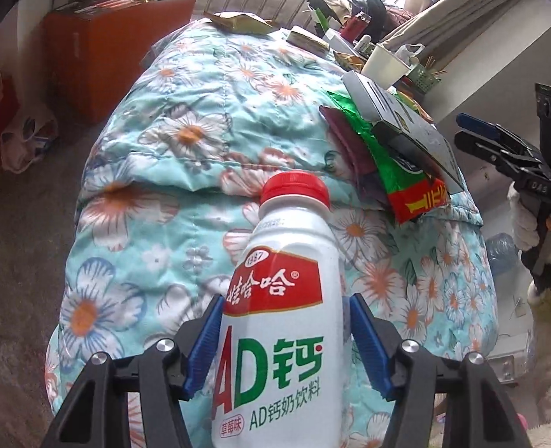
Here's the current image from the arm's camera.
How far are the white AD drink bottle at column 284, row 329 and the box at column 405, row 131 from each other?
7.2 inches
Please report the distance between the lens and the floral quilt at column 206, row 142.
6.4 inches
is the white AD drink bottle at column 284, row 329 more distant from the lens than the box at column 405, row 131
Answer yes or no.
no
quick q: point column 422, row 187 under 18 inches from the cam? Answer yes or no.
yes
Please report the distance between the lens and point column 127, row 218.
4.9 inches
